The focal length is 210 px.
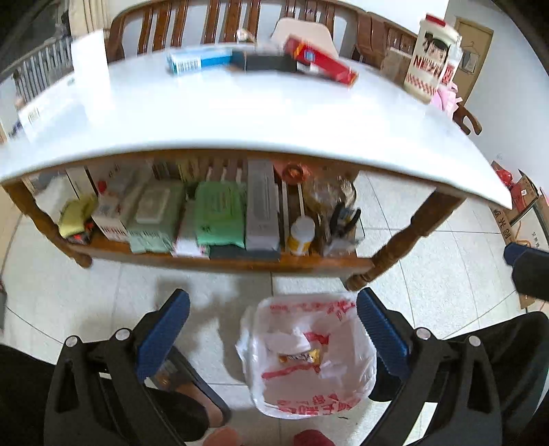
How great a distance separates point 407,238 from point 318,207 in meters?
0.22

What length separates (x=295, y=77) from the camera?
198 mm

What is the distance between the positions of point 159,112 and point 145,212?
31.2cm

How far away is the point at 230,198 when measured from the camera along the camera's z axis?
0.45 metres

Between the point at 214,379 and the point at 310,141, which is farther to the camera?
the point at 214,379

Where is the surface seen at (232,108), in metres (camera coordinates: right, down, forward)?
(-0.031, -0.092, 0.138)

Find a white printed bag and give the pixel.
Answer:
(431, 58)

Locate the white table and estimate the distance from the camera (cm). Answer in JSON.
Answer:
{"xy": [257, 120], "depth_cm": 13.1}

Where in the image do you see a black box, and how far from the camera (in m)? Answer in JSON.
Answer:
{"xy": [264, 62], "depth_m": 0.186}

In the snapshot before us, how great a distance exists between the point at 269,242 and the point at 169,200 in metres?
0.24

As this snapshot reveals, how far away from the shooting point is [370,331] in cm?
8.9

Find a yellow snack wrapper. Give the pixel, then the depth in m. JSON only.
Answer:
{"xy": [302, 357], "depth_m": 0.449}

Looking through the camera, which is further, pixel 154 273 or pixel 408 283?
pixel 408 283

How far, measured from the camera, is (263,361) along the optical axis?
0.31 m

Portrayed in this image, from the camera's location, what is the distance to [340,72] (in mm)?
192

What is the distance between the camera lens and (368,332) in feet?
0.30

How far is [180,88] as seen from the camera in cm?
16.0

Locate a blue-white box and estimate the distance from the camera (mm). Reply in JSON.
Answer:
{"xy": [197, 60], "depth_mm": 185}

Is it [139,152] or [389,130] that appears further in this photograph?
[389,130]

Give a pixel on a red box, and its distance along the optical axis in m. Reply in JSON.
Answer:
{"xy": [319, 60], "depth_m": 0.180}

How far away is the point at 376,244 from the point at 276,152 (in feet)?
2.35

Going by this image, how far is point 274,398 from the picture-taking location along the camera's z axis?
1.034ft

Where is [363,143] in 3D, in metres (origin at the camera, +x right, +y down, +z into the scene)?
(0.065, -0.063, 0.133)
